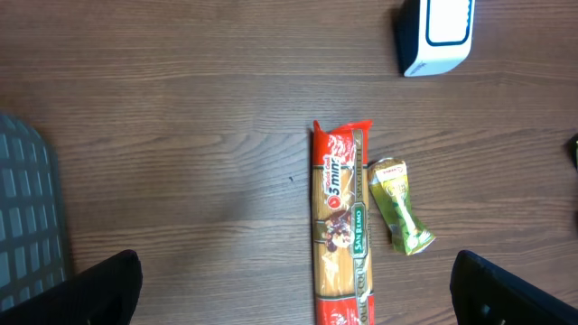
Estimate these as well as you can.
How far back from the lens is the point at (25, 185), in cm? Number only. 28.5
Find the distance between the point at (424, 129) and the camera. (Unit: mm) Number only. 481
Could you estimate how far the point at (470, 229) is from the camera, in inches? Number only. 19.0
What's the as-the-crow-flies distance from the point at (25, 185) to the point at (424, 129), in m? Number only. 0.525
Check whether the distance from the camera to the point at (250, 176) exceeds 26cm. Yes.
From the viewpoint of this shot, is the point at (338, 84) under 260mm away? No.
